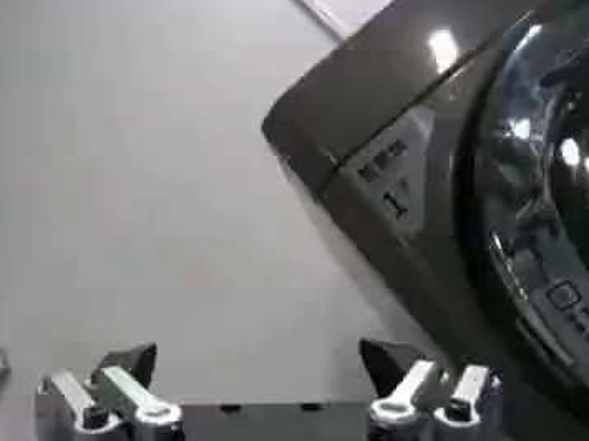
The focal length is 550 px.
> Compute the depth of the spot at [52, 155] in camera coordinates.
approx. 1.74 m
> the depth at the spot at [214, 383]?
approx. 1.42 m
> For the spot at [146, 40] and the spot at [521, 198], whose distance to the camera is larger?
the spot at [146, 40]
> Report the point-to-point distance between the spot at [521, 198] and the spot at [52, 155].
approx. 1.55 m
